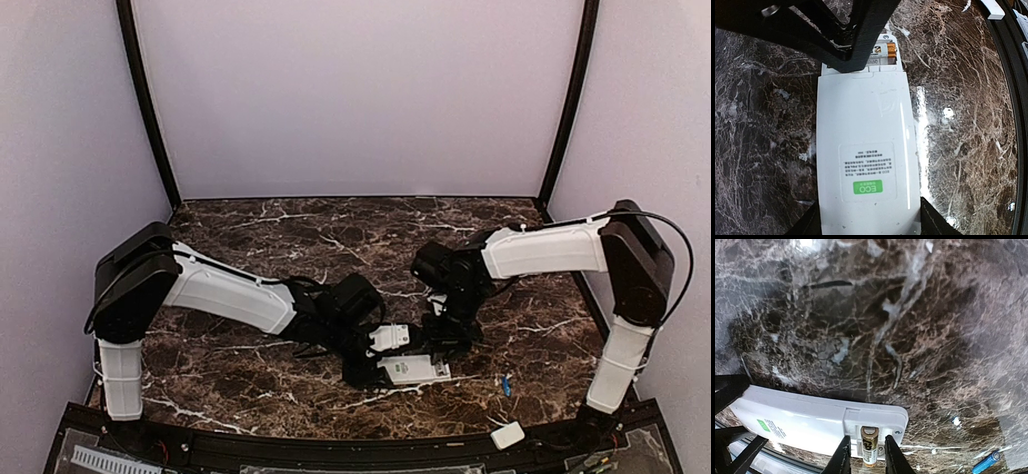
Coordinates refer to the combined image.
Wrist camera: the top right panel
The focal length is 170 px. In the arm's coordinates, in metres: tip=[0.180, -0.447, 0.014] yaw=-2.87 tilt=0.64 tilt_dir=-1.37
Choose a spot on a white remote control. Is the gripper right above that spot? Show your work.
White remote control: pixel (864, 147)
Spot straight below the gripper: (871, 207)
Offset right in the image ≈ -0.003 m
Offset up in the image ≈ 0.036 m
Image right, in the arm's axes = (cos(yaw), sin(yaw)) = (cos(-2.87), sin(-2.87)) = (-0.963, -0.268)
Image up, in the arm's axes = (-sin(yaw), cos(yaw)) = (0.268, -0.963)
Move = offset right · image right + offset up · image up = -0.003 · (-0.963, -0.268) + 0.036 · (0.268, -0.963) = (0.013, -0.034) m
Goal = tip + move = (0.180, -0.447) + (0.013, -0.034) = (0.193, -0.481) m
Length of the move = √(0.013² + (-0.034)²) = 0.036 m
Lined up (within 0.02 m)? 0.036 ≥ 0.02, so no
